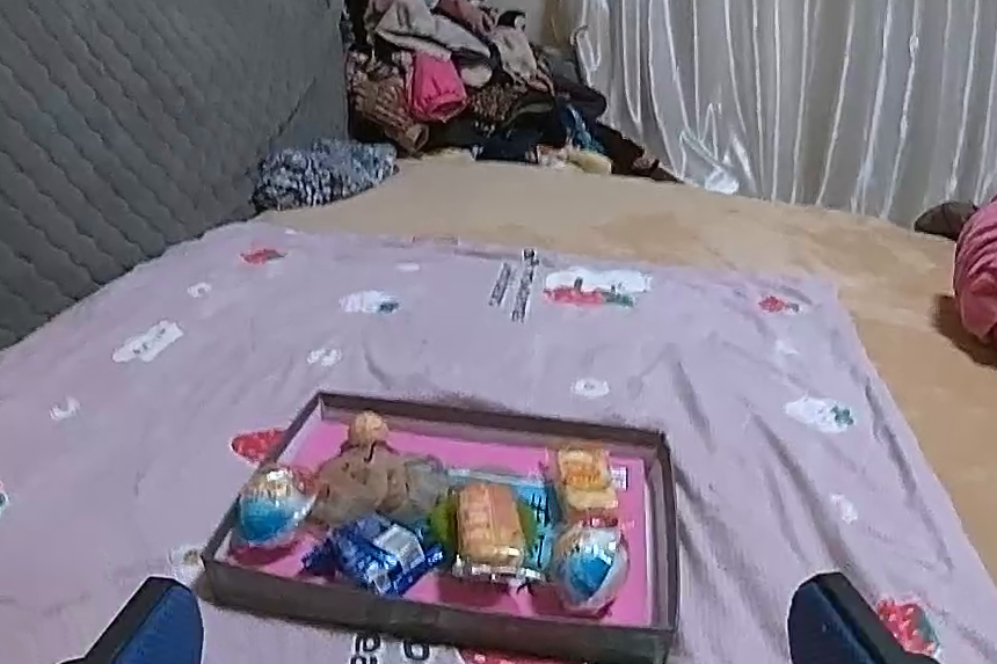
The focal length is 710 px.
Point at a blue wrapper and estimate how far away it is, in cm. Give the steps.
Position in the image: (380, 556)
Endpoints: (326, 539), (429, 571)
Apparent size = √((429 − 326)² + (571 − 539)²) = 108 px
Real size ≈ 7.1 cm
Distance = focal length × real size / apparent size = 710 × 7.1 / 108 = 46.7 cm
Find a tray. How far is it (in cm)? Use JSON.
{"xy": [445, 608], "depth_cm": 40.8}
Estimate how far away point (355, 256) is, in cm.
101.8
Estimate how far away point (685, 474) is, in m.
0.58
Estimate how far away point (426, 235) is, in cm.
117.2
